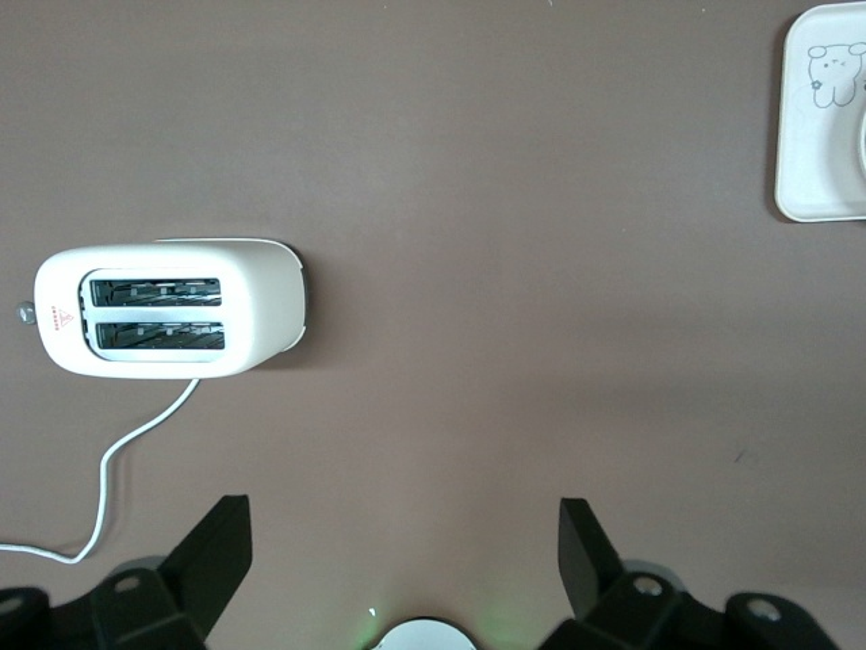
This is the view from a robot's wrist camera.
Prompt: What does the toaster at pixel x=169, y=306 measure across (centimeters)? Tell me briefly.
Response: The toaster at pixel x=169, y=306 is roughly 13.4cm across.

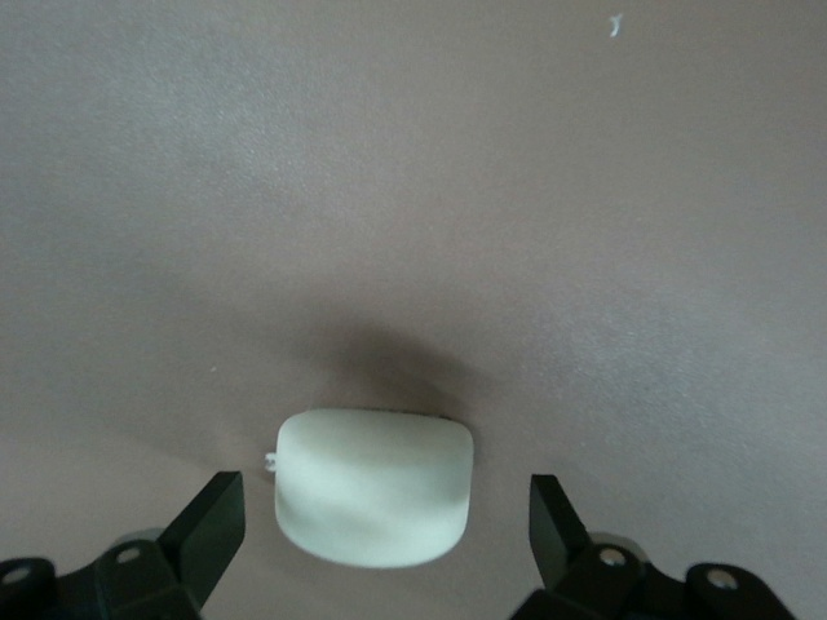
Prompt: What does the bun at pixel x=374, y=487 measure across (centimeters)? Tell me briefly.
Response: The bun at pixel x=374, y=487 is roughly 6.1cm across.

